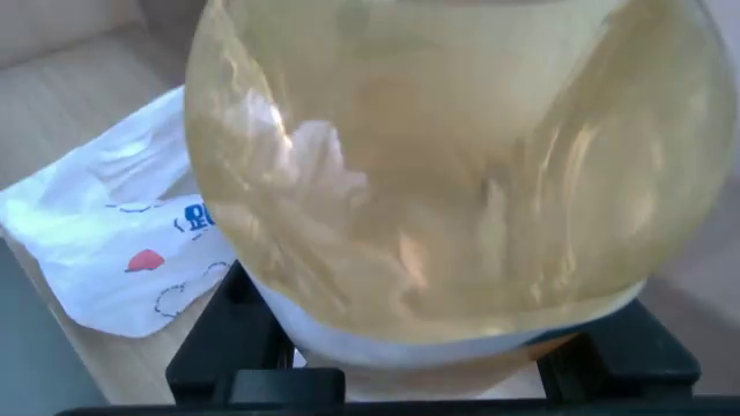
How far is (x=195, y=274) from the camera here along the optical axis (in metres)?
0.34

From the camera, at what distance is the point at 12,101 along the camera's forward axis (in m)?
0.56

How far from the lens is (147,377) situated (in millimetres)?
333

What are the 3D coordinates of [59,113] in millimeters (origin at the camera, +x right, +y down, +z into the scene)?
(-460, -137, 553)

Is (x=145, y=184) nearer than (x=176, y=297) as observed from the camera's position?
No

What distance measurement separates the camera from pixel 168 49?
69.0 cm

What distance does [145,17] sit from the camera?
0.68 m

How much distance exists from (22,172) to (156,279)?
0.31m

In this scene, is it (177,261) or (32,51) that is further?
(32,51)

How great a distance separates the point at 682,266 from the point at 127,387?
0.56 m

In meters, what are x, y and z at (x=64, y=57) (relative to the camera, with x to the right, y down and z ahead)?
(-0.524, -0.254, 0.639)

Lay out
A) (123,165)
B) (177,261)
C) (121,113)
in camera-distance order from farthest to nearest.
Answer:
(121,113), (123,165), (177,261)

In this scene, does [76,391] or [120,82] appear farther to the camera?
[120,82]

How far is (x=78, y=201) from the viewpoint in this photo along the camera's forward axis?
0.38 metres

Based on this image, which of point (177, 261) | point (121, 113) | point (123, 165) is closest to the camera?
point (177, 261)

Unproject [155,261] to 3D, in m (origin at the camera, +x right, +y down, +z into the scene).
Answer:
(-0.182, 0.046, 0.317)

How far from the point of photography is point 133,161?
17.51 inches

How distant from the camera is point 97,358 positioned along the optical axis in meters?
0.34

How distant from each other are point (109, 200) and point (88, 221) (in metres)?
0.10

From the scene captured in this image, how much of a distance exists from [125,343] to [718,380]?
0.57 m

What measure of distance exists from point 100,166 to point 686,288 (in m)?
0.65

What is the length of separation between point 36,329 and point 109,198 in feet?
0.47

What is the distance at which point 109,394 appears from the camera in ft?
1.06
